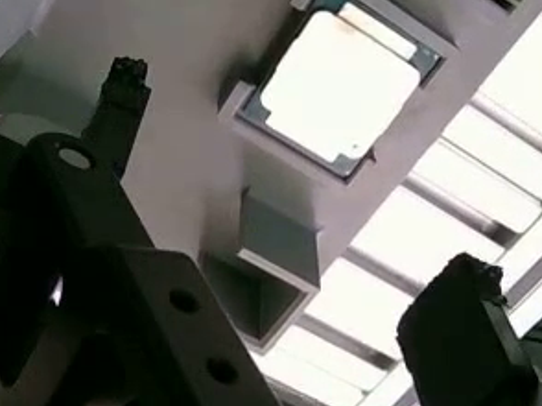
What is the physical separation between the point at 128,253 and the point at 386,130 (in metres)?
0.20

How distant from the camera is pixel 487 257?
308 mm

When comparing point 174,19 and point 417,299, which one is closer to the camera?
point 417,299

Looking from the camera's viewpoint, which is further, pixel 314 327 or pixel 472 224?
pixel 314 327

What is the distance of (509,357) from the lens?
126 mm

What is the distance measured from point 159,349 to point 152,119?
20.1 cm

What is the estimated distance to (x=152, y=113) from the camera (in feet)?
0.88

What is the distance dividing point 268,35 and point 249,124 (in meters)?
0.03

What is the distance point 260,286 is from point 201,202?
4.2cm

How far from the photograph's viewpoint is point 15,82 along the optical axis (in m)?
0.26

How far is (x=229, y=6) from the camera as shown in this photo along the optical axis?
25.1 cm

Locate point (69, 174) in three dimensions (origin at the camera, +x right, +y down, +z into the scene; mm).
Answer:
(-29, -4, 104)

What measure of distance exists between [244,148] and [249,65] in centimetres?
3.2

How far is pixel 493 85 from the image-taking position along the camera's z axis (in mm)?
272

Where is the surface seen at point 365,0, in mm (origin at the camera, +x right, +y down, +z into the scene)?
(30, -64, 238)

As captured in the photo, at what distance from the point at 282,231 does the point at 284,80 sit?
5.9 centimetres

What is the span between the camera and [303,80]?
0.812 ft

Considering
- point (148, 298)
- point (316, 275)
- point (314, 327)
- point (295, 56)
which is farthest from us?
point (314, 327)

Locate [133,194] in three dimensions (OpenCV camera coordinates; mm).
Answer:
(-54, -3, 285)

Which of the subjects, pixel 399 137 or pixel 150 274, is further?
pixel 399 137

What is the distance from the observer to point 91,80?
26.3 cm

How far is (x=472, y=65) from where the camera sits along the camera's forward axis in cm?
26.0

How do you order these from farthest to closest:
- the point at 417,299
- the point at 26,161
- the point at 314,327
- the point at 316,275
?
the point at 314,327
the point at 316,275
the point at 417,299
the point at 26,161
